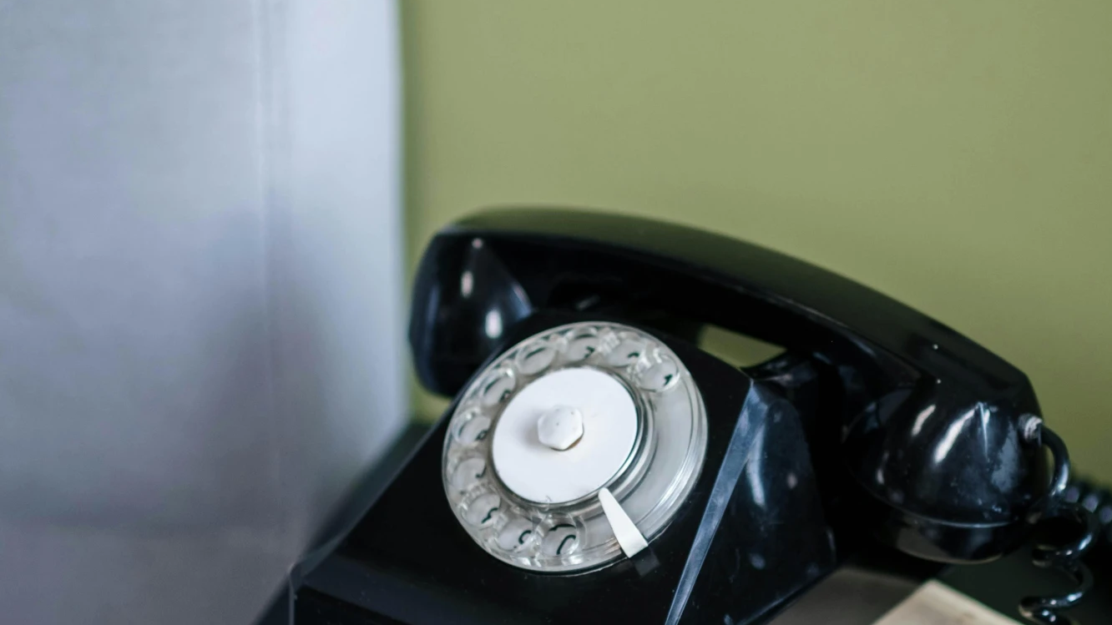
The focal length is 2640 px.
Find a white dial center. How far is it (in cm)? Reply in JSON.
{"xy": [565, 435], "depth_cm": 85.4}
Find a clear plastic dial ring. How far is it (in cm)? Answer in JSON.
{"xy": [573, 445], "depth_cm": 85.6}
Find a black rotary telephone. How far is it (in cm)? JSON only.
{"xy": [693, 500], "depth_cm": 84.5}
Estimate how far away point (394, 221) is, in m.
1.102
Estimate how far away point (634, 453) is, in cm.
85.2
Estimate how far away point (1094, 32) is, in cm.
100.4
